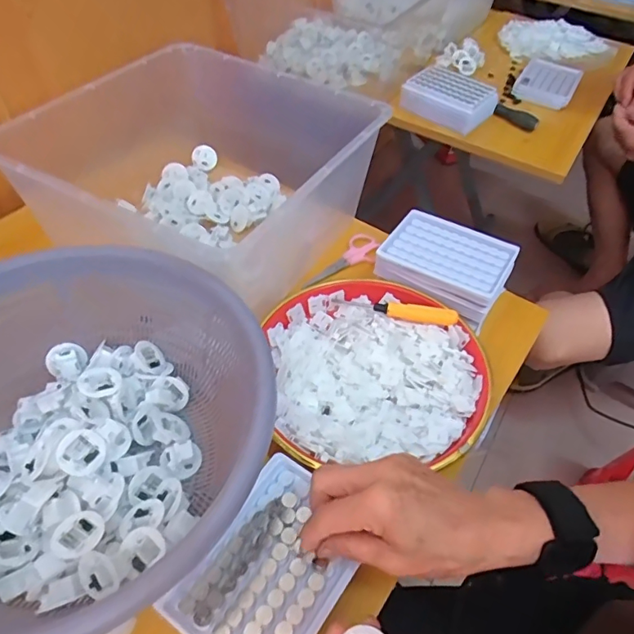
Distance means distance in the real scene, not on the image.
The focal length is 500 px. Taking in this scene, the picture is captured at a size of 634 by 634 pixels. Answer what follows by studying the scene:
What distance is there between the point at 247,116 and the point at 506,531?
1.825 ft

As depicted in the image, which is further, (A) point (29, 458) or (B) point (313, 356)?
(B) point (313, 356)

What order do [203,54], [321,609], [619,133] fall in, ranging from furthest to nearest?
[619,133] > [203,54] > [321,609]

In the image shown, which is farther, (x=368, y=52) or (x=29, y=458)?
(x=368, y=52)

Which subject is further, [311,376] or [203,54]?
[203,54]

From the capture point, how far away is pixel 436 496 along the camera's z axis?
30.2cm

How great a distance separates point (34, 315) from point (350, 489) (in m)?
0.30

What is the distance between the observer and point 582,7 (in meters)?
1.15

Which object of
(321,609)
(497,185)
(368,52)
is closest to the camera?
(321,609)

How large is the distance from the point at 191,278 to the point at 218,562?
0.21m

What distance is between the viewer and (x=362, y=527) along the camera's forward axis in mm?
296

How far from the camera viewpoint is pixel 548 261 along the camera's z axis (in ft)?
4.26

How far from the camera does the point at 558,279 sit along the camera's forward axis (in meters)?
1.28

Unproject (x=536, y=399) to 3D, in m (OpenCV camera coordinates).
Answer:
(0.460, 0.173, 1.027)

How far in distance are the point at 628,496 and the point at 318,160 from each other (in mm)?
494

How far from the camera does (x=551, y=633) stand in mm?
407

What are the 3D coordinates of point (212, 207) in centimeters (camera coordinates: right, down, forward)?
(-12.6, -13.2, 61.5)

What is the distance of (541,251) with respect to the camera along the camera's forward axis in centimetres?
130.1

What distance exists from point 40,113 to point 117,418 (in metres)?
0.32

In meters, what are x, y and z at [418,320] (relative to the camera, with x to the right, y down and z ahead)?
(0.103, 0.004, 0.500)

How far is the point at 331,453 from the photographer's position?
401 mm

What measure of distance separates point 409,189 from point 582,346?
60.1 cm

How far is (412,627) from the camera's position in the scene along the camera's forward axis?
418 mm
